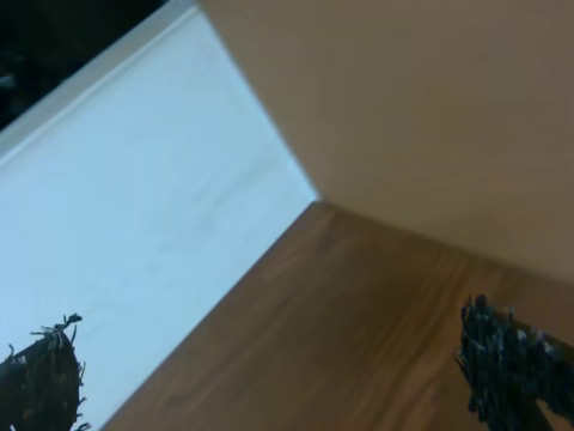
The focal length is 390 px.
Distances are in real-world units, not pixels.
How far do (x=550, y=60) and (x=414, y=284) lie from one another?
11.76 inches

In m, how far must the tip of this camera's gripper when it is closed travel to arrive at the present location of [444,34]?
0.290

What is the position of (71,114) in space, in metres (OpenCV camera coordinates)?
(-0.257, -0.121, 0.441)

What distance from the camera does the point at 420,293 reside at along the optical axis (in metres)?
0.484

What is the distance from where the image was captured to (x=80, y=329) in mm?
507

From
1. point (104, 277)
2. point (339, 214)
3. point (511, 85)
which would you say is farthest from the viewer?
point (339, 214)

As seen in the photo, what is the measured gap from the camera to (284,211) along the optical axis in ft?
2.220

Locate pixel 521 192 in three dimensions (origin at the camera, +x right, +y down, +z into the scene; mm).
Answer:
(210, -21, 364)

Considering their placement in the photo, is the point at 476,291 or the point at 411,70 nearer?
the point at 411,70

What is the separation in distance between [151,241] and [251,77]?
0.270 m

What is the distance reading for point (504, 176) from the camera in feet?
1.195

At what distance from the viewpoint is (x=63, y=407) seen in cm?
8.8

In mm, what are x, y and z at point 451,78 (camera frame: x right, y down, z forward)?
(131, -110, 321)

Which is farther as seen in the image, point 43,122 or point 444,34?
point 43,122

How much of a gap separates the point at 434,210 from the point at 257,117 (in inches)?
11.28

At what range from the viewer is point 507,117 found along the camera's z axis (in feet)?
1.039

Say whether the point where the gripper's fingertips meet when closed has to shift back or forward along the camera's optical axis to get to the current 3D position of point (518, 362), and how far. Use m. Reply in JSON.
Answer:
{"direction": "back", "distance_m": 0.018}

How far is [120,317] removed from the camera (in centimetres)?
54.0

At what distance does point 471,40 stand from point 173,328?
1.755ft

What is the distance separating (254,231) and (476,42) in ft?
1.433

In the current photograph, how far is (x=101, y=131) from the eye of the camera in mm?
464

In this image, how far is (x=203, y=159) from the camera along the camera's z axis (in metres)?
0.558

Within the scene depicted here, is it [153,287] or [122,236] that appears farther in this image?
[153,287]

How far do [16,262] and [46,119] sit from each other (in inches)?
6.91

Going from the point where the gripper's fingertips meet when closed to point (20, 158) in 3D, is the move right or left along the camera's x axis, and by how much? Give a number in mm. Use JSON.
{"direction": "left", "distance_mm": 300}

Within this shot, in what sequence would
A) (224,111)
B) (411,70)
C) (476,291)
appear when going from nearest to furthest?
(411,70)
(476,291)
(224,111)

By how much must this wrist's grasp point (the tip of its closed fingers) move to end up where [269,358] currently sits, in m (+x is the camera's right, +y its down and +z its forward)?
(-0.016, 0.154, 0.418)
